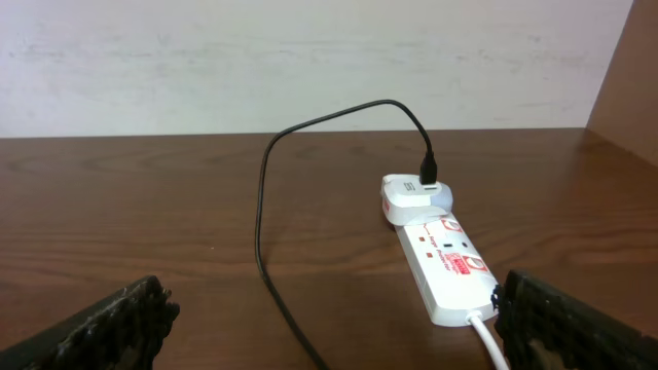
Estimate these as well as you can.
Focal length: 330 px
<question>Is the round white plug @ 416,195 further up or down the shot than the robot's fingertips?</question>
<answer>The round white plug @ 416,195 is further up in the shot.</answer>
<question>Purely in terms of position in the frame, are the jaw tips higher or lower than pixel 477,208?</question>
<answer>The jaw tips are lower in the frame.</answer>
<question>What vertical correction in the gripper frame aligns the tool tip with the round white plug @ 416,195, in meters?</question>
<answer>The gripper's vertical error to the round white plug @ 416,195, expressed in its own frame, is 0.081 m down.</answer>
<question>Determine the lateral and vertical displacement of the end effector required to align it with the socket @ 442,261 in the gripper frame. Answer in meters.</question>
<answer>The in-plane displacement from the gripper axis to the socket @ 442,261 amounts to 0.103 m to the right and 0.116 m down.</answer>
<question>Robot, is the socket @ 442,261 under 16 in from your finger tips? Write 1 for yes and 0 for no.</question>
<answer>1</answer>
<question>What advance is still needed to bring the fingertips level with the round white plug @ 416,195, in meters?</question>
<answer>Only counting the approach direction, the round white plug @ 416,195 is forward of the fingertip plane by 0.232 m.</answer>
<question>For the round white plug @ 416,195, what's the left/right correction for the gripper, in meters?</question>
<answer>Relative to the jaws, the side-to-side position of the round white plug @ 416,195 is 0.091 m to the right.</answer>
